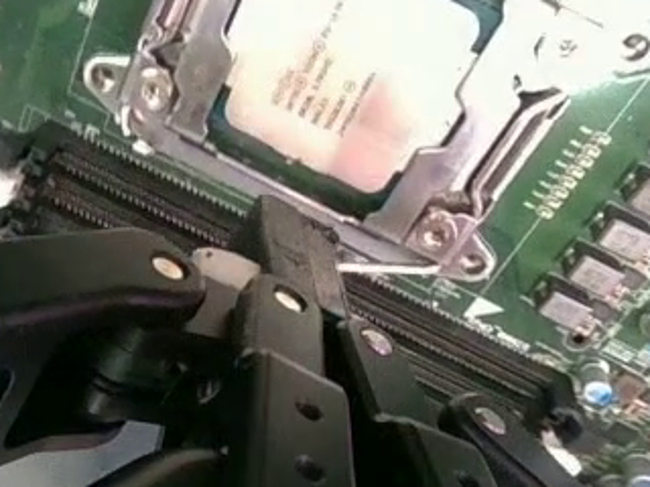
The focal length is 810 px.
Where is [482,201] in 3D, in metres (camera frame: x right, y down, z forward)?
(0.034, -0.009, 0.180)

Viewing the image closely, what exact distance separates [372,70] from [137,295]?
0.268 feet

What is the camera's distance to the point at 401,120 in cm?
17.0

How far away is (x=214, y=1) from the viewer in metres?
0.163

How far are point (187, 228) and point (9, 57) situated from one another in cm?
5.7

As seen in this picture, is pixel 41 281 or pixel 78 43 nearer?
pixel 41 281

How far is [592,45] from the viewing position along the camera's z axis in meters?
0.163

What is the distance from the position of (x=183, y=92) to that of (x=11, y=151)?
0.133ft

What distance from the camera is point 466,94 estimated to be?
166 mm

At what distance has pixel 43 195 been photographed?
7.46 inches

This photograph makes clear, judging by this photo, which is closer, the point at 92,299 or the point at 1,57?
the point at 92,299

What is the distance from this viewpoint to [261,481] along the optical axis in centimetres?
7.7

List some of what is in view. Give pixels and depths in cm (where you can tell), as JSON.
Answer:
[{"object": "thin wire lever", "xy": [403, 268]}, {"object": "cpu", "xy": [362, 57], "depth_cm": 16.4}]

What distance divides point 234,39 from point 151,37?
0.059 ft

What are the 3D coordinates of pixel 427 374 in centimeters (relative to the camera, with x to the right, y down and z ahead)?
(2.5, 3.3, 20.5)

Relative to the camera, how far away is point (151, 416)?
11.0 centimetres

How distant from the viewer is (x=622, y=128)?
0.568 feet

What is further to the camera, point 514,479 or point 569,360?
point 569,360
